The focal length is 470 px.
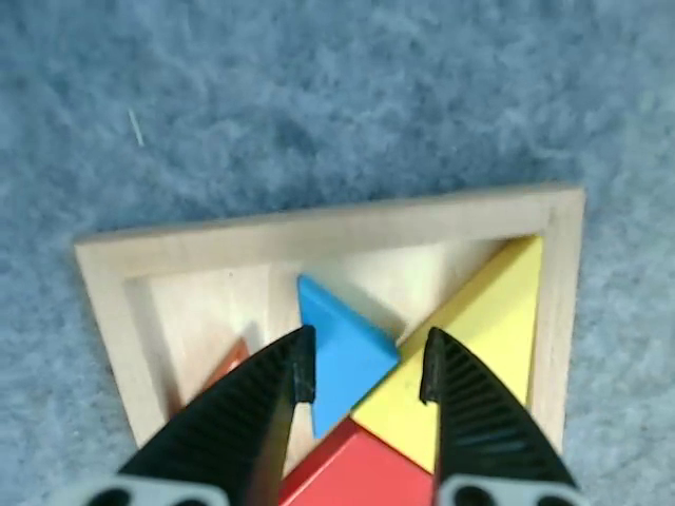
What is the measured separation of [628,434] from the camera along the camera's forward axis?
0.152 m

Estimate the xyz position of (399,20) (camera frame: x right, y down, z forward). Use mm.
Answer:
(11, -50, 103)

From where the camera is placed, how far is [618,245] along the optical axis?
0.127 m

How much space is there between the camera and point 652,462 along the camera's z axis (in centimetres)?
15.7

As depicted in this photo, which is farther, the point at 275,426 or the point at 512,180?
the point at 512,180

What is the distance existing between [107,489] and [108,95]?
0.261ft

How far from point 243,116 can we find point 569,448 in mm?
139

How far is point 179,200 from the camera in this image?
0.114 meters

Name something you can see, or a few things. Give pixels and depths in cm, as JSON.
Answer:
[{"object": "blue triangle", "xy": [343, 348], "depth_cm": 11.8}, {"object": "square wooden tray", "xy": [327, 227], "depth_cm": 11.1}, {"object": "yellow triangle", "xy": [490, 311], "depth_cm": 12.1}]

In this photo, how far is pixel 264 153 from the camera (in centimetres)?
11.2

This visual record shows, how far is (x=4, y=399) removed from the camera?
0.131 metres

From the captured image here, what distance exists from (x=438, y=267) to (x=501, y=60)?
0.051 metres

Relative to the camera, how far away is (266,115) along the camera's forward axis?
0.356ft

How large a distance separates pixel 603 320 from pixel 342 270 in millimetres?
77

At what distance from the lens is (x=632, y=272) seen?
0.131m

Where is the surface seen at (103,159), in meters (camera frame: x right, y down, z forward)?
(-0.056, -0.022, 0.110)
